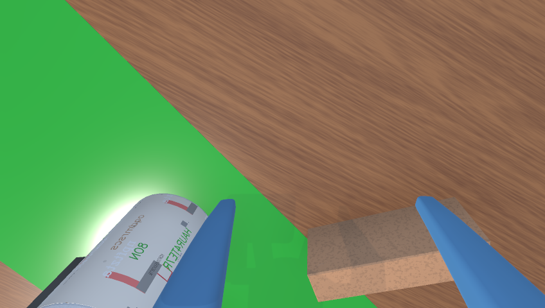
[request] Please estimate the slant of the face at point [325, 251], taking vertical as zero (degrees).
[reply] 0
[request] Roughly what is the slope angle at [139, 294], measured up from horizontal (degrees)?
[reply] 90
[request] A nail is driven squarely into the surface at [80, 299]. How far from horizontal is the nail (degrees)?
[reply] 0
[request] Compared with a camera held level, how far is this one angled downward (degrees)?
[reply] 65
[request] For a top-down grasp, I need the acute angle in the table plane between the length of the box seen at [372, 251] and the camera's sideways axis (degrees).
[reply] 20
